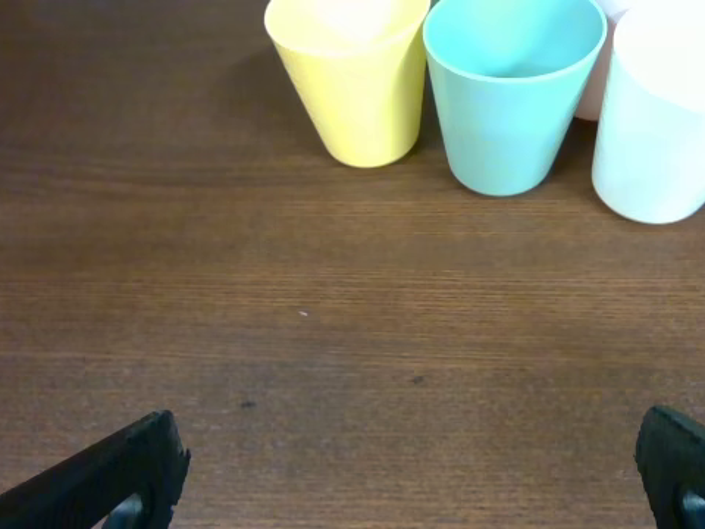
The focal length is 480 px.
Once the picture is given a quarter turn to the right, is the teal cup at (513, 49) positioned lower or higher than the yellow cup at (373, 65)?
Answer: Lower.
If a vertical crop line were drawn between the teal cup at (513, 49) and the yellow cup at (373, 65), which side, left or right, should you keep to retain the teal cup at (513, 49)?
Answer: Right.
